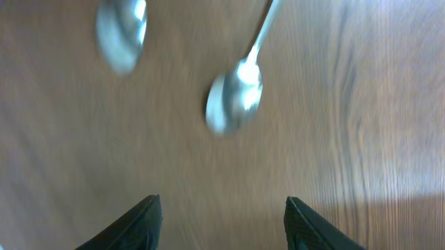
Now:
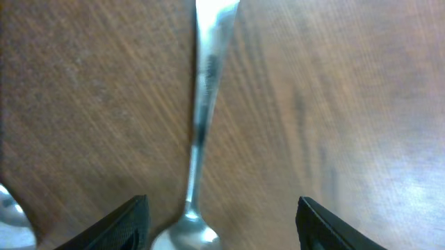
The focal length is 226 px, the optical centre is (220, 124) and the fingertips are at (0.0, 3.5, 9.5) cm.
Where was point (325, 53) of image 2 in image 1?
out of view
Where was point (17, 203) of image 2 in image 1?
[145, 27]
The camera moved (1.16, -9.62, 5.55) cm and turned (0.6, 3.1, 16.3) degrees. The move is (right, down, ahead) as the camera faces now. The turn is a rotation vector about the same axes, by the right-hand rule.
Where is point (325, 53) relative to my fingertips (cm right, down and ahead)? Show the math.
In image 1: out of view, so can't triangulate
Depth ≈ 11.8 cm
Right of the camera = (x - centre x) × depth / focal length = (325 - 220) × 11.8 / 226 = 5.5 cm
Down from the camera = (y - centre y) × depth / focal length = (53 - 124) × 11.8 / 226 = -3.7 cm
From the fingertips = (right, down, depth) - fingertips = (5.5, -3.7, 11.8) - (0.0, 3.5, 9.5) = (5.5, -7.2, 2.3) cm
Is that point where the fingertips would close? no
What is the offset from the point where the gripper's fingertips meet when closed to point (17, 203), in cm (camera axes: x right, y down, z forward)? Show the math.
In image 1: (145, 27)
Lens distortion: small
With the camera's turn undone = (145, 27) rotated by (-0.6, -3.1, -16.3) degrees = (107, 55)
Disparity in y = 55 - 203 = -148 px
Pixels from centre = 55 - 124 = -69 px
Depth = (focal length × move down - pixels from centre × move ahead) / disparity = (226 × (-9.62) - (-69) × 5.55) / (-148) = (-2174.12 - (-382.95)) / (-148) = -1791.17 / (-148) = 12.1 cm
Right of the camera = (x - centre x) × depth / focal length = (17 - 220) × 12.1 / 226 = -10.9 cm
Down from the camera = (y - centre y) × depth / focal length = (203 - 124) × 12.1 / 226 = 4.2 cm
From the fingertips = (right, down, depth) - fingertips = (-10.9, 4.2, 12.1) - (0.0, 3.5, 9.5) = (-10.9, 0.7, 2.6) cm
Is that point where the fingertips would close? no
